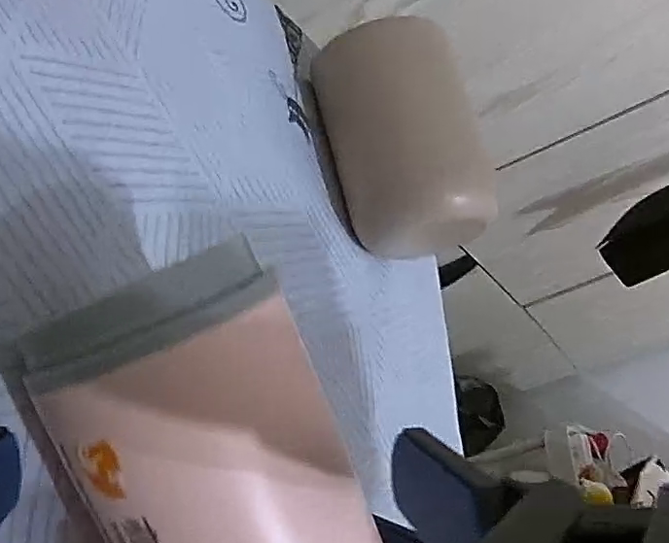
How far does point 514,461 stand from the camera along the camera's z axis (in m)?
1.091

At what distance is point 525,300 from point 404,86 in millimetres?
860

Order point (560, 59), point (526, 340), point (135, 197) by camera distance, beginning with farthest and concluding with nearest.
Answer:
point (526, 340), point (560, 59), point (135, 197)

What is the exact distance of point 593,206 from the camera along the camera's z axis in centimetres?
91.2

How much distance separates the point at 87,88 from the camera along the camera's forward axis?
216mm

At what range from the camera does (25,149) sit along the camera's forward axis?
18.4cm

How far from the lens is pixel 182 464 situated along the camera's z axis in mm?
125

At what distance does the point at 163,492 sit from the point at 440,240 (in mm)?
248

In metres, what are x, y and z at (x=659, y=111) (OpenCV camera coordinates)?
(0.380, -0.179, 0.762)

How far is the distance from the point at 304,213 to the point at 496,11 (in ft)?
1.390

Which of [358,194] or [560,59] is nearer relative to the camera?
[358,194]

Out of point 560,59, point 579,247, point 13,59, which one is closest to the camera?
point 13,59

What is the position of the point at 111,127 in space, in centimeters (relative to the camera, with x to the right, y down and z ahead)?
(-7.0, -4.6, 22.1)

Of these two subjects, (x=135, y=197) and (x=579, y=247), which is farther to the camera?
(x=579, y=247)

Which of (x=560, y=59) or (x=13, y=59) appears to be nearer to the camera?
(x=13, y=59)

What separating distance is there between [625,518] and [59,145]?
175 mm

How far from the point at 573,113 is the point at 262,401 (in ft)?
2.350

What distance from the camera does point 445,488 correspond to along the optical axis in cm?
13.3

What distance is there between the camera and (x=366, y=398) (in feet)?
1.012

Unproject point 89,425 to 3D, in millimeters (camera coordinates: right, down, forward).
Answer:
(-44, 29, 126)

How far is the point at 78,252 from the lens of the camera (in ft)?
0.624

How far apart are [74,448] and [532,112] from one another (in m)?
0.711

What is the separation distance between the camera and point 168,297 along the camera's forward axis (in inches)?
5.23
